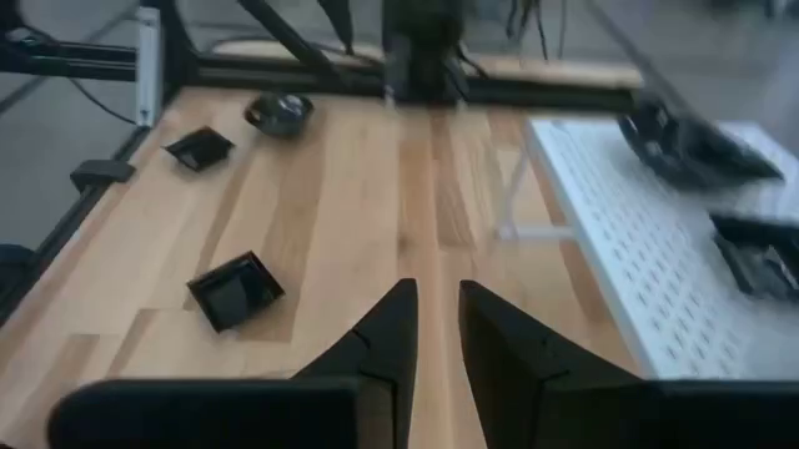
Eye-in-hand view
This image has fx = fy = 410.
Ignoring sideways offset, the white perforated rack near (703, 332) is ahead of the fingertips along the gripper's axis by 8.8cm.
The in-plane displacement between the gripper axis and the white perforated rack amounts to 15.3cm to the right and 7.4cm down.
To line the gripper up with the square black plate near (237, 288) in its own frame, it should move 15.7cm to the left and 12.4cm down.
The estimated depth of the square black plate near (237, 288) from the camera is 36.4cm.
